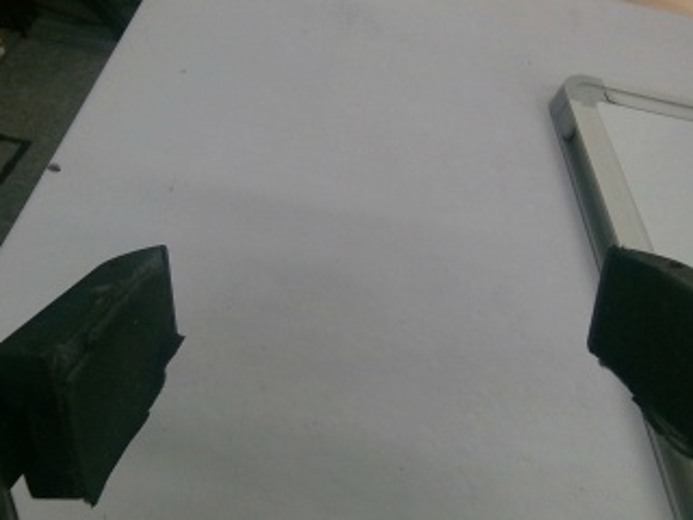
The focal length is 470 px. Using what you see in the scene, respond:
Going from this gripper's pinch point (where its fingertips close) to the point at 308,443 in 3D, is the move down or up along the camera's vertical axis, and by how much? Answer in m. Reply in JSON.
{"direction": "down", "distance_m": 0.050}

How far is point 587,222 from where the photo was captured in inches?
8.07

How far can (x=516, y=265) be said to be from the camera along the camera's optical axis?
0.612ft

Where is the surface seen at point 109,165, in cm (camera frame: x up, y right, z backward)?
(3.5, -8.8, -17.2)

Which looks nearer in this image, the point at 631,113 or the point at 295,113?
the point at 295,113

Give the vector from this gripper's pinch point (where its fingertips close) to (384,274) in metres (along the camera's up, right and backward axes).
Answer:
(-0.003, 0.007, -0.059)

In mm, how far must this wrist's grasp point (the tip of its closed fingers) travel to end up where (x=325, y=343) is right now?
48

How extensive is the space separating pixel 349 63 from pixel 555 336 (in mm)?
160

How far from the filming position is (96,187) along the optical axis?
0.165 m

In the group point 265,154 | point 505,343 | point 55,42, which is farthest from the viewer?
point 55,42

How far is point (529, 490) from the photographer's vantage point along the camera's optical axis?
13.9cm

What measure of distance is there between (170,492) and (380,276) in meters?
0.094

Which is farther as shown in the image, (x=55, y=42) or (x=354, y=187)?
(x=55, y=42)

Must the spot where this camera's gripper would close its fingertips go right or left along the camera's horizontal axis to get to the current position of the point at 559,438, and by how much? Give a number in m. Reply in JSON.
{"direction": "right", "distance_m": 0.061}

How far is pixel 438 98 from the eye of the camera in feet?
0.773

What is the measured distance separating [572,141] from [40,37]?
139.0cm

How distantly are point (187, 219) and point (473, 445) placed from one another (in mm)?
120

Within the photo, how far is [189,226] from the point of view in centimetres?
16.4

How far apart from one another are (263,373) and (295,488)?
33 millimetres

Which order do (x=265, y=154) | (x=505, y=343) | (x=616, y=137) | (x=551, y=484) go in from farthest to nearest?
(x=616, y=137) → (x=265, y=154) → (x=505, y=343) → (x=551, y=484)

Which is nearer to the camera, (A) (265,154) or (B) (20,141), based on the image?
(A) (265,154)

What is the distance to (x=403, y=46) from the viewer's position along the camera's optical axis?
0.838ft

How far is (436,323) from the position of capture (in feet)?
0.538

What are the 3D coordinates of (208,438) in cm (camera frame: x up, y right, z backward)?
(-4.9, -3.8, -12.8)

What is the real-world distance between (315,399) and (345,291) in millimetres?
39

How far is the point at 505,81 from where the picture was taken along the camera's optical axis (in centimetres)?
25.7

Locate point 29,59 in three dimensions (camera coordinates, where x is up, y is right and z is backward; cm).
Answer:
(48.9, -77.5, -111.8)
